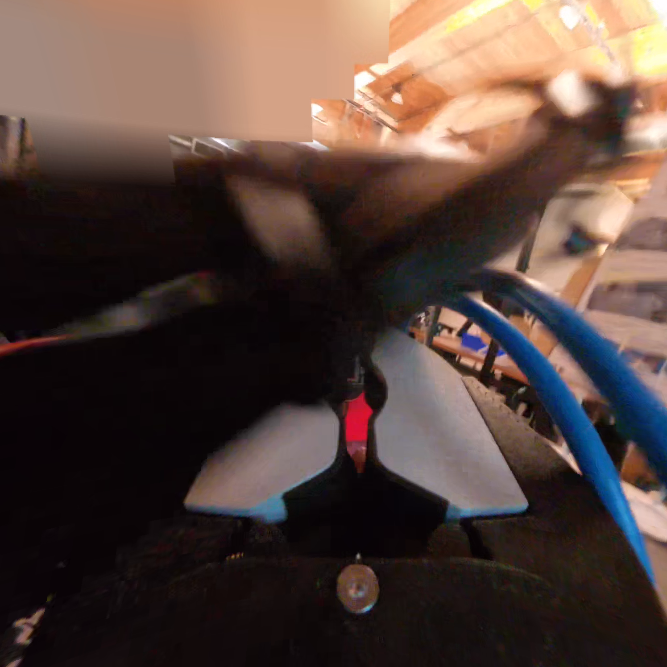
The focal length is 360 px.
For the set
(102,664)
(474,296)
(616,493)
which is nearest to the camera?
(102,664)

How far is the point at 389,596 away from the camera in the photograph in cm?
4.8

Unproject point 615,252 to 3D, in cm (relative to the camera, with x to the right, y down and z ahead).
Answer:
(49.7, -14.2, 60.3)

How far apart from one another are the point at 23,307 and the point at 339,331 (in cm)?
5.6

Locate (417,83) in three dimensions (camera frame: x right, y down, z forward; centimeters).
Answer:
(102.2, -299.3, 432.2)

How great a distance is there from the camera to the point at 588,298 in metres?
0.604

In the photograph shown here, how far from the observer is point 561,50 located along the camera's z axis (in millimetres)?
3154

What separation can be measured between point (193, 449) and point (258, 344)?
0.083 feet

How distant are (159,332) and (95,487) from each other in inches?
1.25

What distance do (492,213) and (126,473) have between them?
0.086 metres

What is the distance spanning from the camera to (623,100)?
82 mm

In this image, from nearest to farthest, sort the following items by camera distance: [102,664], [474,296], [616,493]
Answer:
[102,664]
[616,493]
[474,296]

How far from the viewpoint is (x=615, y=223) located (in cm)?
253.7

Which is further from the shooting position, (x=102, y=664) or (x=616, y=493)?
(x=616, y=493)

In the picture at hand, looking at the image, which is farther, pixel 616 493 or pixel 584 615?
pixel 616 493

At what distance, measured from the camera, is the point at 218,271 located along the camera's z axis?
0.238 feet

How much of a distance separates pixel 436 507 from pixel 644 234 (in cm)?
75.4

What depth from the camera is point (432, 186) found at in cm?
6.5

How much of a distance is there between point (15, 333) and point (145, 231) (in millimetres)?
30

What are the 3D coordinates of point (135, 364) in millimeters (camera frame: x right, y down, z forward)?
(-40, 6, 76)

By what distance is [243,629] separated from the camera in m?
0.046

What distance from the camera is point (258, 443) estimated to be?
7.7 cm
